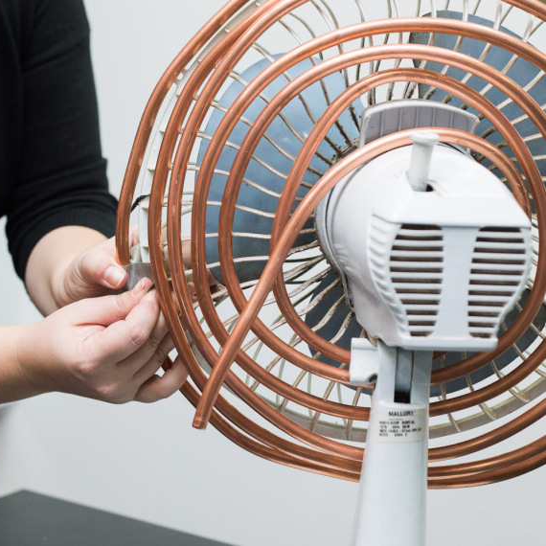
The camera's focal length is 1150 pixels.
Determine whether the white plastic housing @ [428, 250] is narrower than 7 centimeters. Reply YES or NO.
NO
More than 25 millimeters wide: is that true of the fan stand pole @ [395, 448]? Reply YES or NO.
YES
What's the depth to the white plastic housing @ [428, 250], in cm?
approx. 71.0 centimeters
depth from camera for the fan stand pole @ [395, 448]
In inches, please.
approx. 30.7 inches
